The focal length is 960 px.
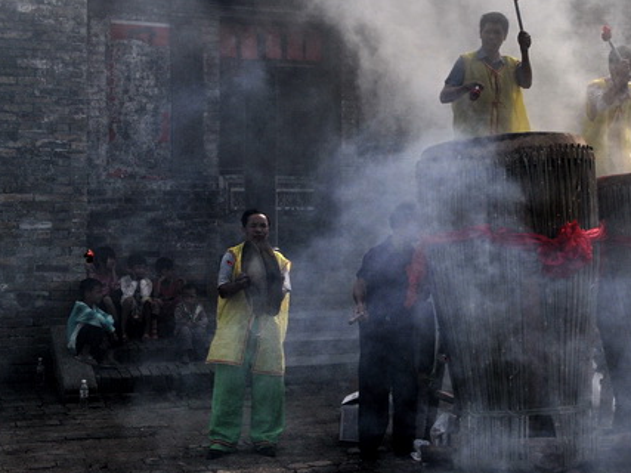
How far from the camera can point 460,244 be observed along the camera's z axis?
524cm

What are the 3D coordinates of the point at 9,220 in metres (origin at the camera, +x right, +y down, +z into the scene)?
(-2.72, -0.14, 8.78)

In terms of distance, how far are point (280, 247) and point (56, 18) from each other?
11.0 feet

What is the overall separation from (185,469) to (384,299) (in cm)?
159

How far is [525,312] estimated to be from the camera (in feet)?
16.9

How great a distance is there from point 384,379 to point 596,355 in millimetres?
2167

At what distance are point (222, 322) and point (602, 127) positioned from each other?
281cm

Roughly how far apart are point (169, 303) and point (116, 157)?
1.68 meters

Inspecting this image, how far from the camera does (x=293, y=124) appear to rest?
10.4 metres

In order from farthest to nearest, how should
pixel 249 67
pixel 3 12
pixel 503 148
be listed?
pixel 249 67, pixel 3 12, pixel 503 148

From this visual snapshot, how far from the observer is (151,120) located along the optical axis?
9927 millimetres

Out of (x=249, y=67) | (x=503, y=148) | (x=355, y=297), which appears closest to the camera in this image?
(x=503, y=148)

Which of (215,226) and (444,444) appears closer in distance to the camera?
(444,444)

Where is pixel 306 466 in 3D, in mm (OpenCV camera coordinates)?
(-51, 1384, 5866)

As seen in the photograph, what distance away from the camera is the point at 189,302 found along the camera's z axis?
30.5ft

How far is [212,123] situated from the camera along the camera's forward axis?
10.1m

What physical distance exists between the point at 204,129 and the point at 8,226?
228 cm

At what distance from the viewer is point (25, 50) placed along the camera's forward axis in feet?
28.8

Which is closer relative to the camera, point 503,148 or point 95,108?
point 503,148

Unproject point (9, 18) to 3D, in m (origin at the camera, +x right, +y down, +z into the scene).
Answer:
(-2.72, -1.94, 8.70)

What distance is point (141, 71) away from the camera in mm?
9849

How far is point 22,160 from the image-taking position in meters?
8.80
